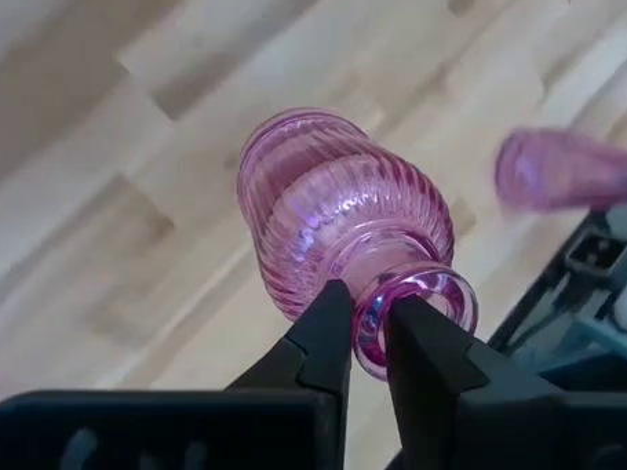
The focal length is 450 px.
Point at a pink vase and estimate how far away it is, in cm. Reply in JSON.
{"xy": [345, 210], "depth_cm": 11.9}
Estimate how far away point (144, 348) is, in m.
0.27
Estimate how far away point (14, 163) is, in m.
0.22
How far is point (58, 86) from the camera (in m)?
0.22
